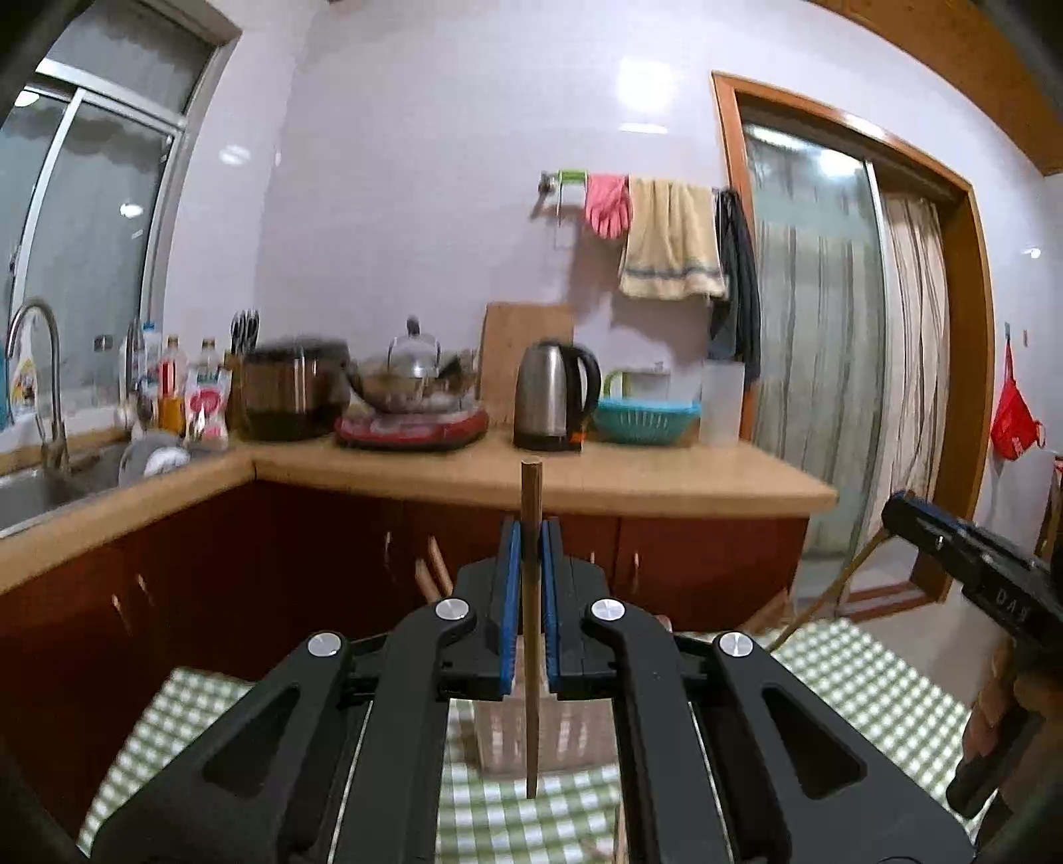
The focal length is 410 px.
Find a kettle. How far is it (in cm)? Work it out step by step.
Location: (551, 412)
Endpoints: (516, 391), (597, 403)
Apparent span = √((597 - 516)² + (403 - 391)²) = 82 px
Actual span ≈ 17.5 cm
Depth = focal length × actual span / apparent span = 410 × 17.5 / 82 = 87.5 cm
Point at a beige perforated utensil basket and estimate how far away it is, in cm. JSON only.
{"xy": [577, 733], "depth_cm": 27.9}
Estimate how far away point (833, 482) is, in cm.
138.0
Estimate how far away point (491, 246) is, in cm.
114.5
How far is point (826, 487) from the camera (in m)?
0.611
